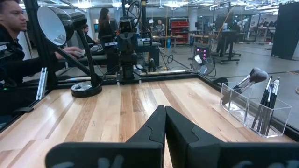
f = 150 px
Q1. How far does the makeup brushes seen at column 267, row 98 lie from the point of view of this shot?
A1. Approximately 36.7cm.

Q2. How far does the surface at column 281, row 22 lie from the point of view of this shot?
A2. Approximately 444.7cm.

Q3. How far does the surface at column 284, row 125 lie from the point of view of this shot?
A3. Approximately 34.5cm.

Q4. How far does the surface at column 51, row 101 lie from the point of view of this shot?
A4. Approximately 58.9cm.

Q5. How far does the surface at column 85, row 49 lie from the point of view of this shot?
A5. Approximately 62.3cm.

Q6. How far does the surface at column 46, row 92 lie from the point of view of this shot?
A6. Approximately 67.0cm.

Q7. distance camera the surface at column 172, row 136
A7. Approximately 8.2cm.

